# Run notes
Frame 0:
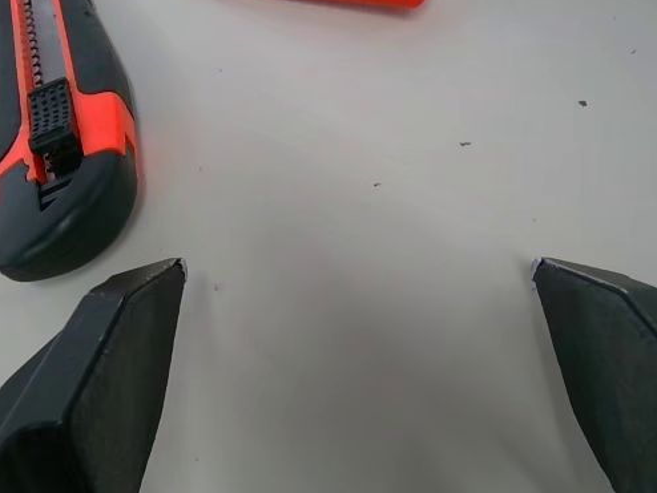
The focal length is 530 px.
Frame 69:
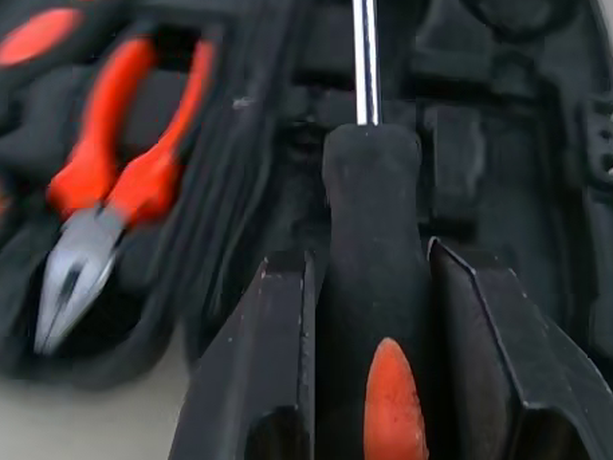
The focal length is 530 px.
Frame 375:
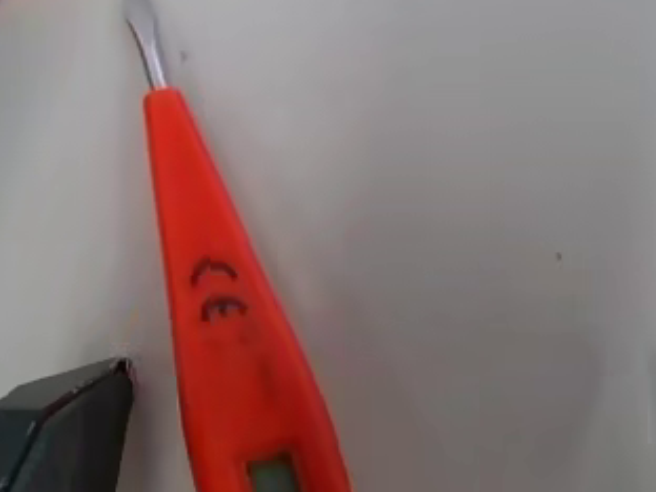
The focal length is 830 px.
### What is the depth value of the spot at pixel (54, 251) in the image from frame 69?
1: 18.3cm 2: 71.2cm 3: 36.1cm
1: 18.3cm

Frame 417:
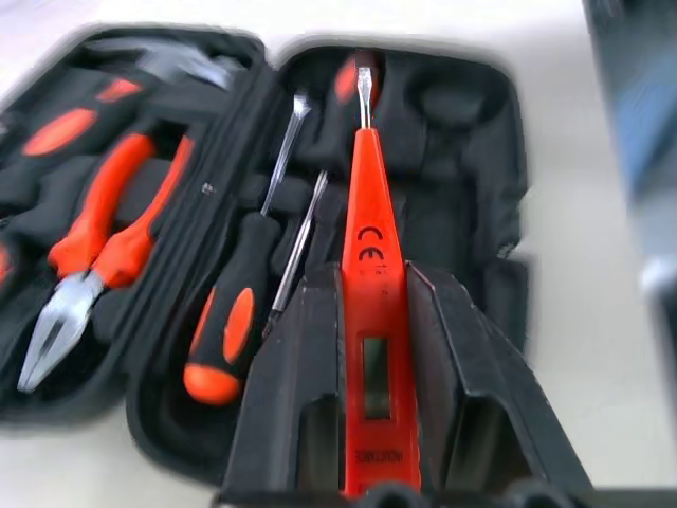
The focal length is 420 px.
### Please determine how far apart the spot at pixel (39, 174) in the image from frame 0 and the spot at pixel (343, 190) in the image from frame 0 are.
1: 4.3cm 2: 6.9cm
2: 6.9cm

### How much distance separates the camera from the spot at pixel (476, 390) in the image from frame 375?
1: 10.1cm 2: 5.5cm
1: 10.1cm

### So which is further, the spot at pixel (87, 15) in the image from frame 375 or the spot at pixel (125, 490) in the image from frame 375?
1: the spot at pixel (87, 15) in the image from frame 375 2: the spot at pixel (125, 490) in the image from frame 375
1: the spot at pixel (87, 15) in the image from frame 375

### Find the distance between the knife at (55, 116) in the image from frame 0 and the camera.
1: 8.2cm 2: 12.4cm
2: 12.4cm

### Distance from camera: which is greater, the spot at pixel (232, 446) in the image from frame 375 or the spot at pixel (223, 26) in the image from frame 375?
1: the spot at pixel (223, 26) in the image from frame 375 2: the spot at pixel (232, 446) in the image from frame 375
1: the spot at pixel (223, 26) in the image from frame 375

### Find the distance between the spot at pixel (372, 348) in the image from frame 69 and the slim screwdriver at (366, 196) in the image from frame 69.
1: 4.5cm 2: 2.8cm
2: 2.8cm

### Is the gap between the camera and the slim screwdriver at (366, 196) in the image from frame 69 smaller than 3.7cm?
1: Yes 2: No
2: No

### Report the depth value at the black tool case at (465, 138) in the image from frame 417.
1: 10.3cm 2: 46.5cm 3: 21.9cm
3: 21.9cm

